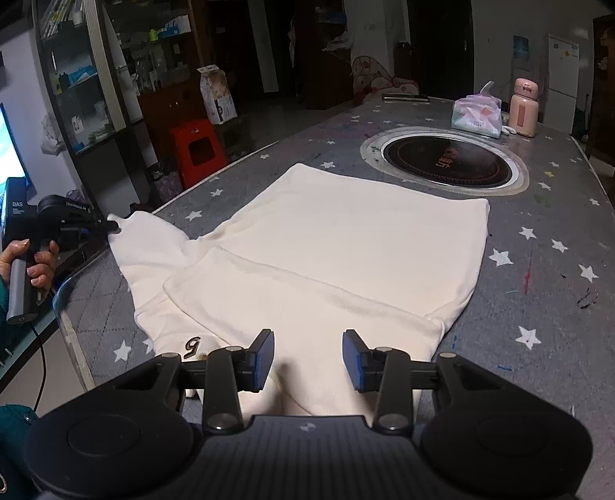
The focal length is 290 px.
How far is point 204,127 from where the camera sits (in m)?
1.866

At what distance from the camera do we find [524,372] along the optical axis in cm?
15.8

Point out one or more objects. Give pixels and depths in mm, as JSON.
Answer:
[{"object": "table", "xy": [543, 292], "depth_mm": 209}, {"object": "cream sweatshirt", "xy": [331, 245], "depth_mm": 290}]

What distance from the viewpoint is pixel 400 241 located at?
0.281 metres

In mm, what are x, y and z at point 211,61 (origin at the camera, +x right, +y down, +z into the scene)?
(-817, -1637, 2031)

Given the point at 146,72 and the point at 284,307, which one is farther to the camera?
the point at 146,72

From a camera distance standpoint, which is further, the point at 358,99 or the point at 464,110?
the point at 358,99

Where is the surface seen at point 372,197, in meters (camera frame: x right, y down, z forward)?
(0.080, -0.065, 0.352)

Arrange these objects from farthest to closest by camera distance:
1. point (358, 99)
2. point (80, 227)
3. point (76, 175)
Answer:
point (358, 99) > point (76, 175) > point (80, 227)

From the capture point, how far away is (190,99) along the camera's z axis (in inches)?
76.76

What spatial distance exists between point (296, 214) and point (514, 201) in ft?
0.991

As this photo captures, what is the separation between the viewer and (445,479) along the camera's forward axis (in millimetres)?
34

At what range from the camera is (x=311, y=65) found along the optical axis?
10.843 ft

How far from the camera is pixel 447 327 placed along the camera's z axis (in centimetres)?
19.4

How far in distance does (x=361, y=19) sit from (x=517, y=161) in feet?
13.563

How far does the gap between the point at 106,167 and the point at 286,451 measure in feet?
6.772

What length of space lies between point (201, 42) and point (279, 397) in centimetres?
265.7

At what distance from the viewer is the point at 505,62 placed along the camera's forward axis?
2.914 metres
